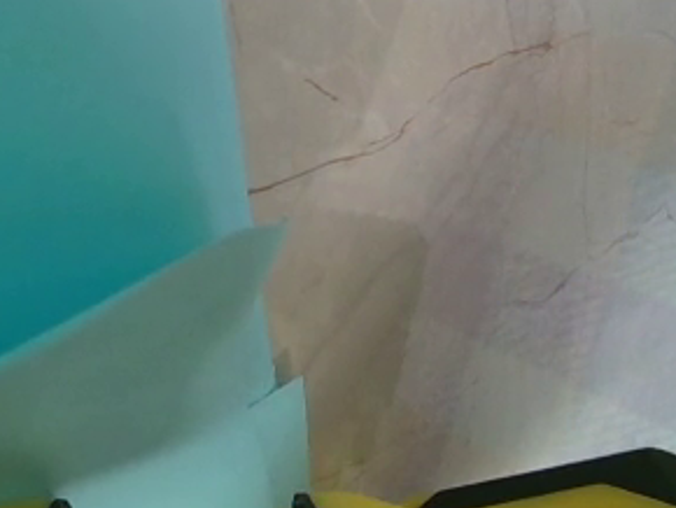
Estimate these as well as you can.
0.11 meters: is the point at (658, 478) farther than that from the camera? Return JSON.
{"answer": true}
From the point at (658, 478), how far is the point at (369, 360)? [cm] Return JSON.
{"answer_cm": 4.2}
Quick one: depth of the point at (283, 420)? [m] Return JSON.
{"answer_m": 0.116}
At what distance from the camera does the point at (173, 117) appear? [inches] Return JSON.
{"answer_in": 3.3}
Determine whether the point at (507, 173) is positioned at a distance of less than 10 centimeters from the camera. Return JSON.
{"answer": false}
